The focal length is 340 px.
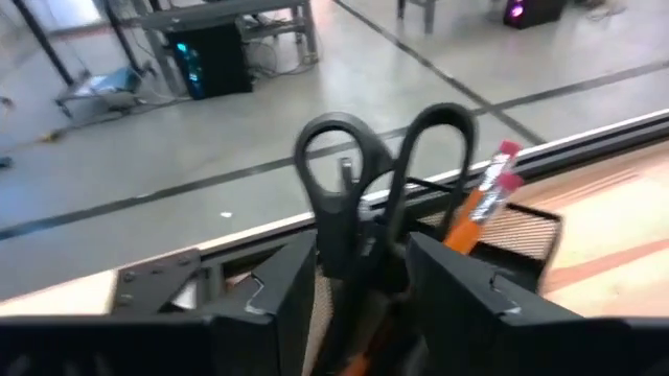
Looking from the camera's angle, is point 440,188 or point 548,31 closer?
point 440,188

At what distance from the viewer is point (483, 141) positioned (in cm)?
185.6

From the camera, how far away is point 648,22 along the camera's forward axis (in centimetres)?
289.5

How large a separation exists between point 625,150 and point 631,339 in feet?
1.319

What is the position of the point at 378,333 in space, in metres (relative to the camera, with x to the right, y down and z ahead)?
(0.018, 0.060, 0.142)

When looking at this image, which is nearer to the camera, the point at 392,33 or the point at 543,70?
the point at 543,70

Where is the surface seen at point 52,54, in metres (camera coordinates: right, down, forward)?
(-2.135, -1.024, 2.517)

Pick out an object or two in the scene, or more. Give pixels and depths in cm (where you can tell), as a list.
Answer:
- orange pencil [483, 198]
- organizer [524, 235]: 27.1 cm

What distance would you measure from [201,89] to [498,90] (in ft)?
6.957

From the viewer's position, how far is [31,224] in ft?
5.501

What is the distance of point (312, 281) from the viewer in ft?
0.301

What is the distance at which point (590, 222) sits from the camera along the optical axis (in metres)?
0.274

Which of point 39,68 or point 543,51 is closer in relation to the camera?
point 543,51

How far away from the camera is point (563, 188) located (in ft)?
1.002

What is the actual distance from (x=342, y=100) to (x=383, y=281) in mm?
2324

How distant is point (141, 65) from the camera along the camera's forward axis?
2.798 m

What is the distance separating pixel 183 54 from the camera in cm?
234.6

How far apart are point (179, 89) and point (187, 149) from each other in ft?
2.804
